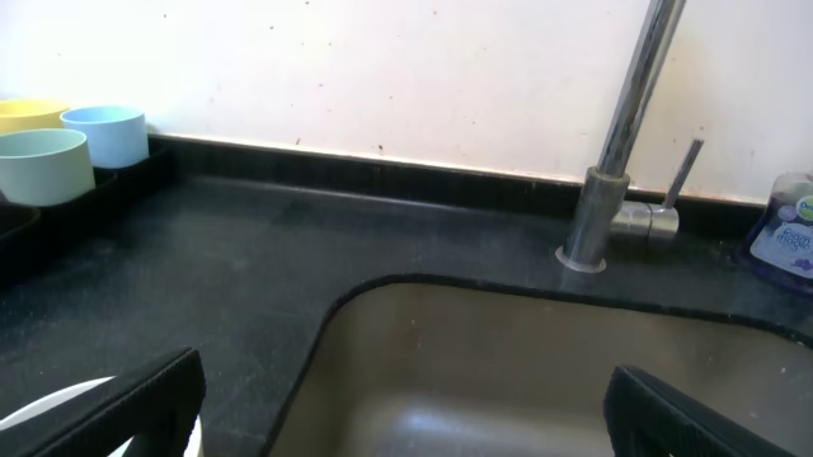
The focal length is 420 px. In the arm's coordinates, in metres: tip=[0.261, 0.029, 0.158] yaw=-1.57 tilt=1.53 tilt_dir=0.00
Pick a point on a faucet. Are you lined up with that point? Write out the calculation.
Faucet: pixel (624, 140)
Spot straight below the gripper: below the image
Offset right in the image ≈ 0.182 m
Offset up in the image ≈ 0.280 m
Image right, in the arm's axes = (cos(yaw), sin(yaw)) = (cos(-1.57), sin(-1.57)) = (0.001, -1.000)
Image up, in the arm's axes = (-sin(yaw), cos(yaw)) = (1.000, 0.001)
Move = offset right × image right + offset up × image up = 0.182 × (0.001, -1.000) + 0.280 × (1.000, 0.001) = (0.280, -0.182) m
Target = tip + move = (0.261, 0.029) + (0.280, -0.182) = (0.541, -0.153) m
Length of the move = √(0.280² + (-0.182)²) = 0.334 m
Lined up (within 0.02 m)? 0.334 ≥ 0.02, so no
